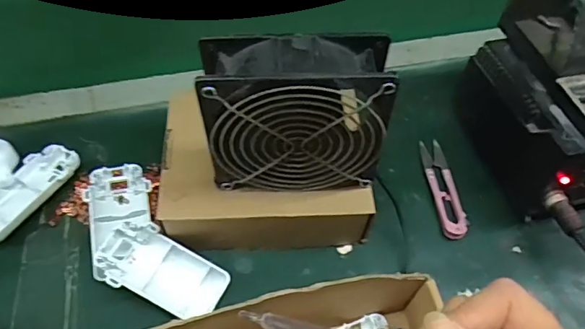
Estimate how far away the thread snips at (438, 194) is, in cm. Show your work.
Opposite edges: (432, 140), (462, 238)
Actual size ≈ 9.3 cm
Size in the image = sqrt((462 - 432)^2 + (238 - 140)^2) = 102 px
Focal length ≈ 480 px
Distance from the camera = focal length * actual size / size in the image = 480 * 9.3 / 102 = 43.8 cm
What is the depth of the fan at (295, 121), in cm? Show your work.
Opposite edges: (194, 88), (397, 88)
Actual size ≈ 14.0 cm
Size in the image = 397 - 194 = 203 px
Distance from the camera = focal length * actual size / size in the image = 480 * 14.0 / 203 = 33.1 cm
